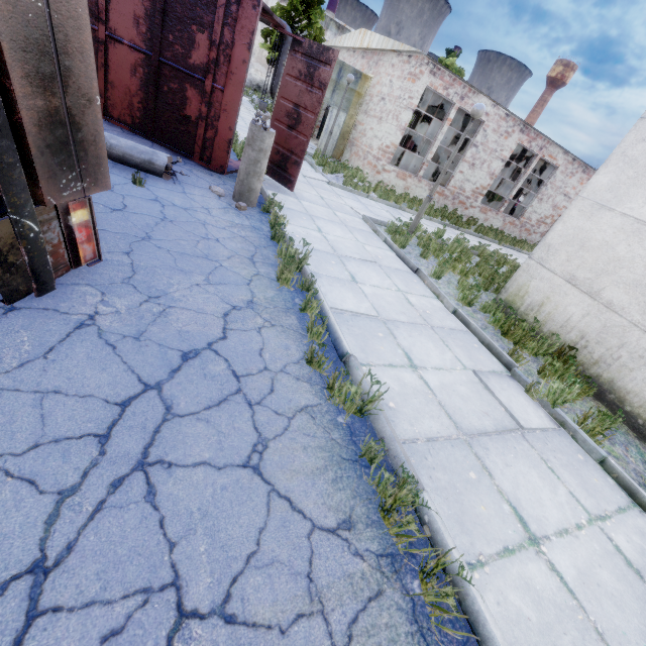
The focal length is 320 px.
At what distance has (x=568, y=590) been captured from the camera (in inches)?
96.8

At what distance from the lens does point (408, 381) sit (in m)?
3.83

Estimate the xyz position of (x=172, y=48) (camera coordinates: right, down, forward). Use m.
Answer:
(-2.97, -5.39, 6.35)

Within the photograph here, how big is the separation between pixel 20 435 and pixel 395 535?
7.99ft

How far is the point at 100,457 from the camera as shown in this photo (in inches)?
77.2

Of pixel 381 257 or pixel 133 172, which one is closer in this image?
pixel 133 172

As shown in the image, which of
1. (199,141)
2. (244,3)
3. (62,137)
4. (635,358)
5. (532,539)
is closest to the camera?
(62,137)

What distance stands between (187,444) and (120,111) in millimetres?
8113

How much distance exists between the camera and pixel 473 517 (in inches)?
105

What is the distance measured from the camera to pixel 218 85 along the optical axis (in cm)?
651

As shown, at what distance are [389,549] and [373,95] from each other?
17864 mm

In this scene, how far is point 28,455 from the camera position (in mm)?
1830

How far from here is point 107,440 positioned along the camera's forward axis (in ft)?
6.73

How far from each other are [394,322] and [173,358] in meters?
3.20

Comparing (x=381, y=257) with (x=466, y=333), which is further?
(x=381, y=257)

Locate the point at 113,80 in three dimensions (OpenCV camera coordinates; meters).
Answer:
(-4.41, -5.11, 6.80)

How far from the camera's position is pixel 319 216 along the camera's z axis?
7875 millimetres

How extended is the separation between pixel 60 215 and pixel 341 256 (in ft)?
14.5

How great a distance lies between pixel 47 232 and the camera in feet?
8.58

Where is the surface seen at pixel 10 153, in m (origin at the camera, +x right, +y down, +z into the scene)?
(-1.77, -0.96, 1.83)

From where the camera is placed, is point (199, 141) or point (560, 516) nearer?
point (560, 516)

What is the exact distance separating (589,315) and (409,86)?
11833mm

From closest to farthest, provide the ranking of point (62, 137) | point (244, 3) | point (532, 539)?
point (62, 137) < point (532, 539) < point (244, 3)
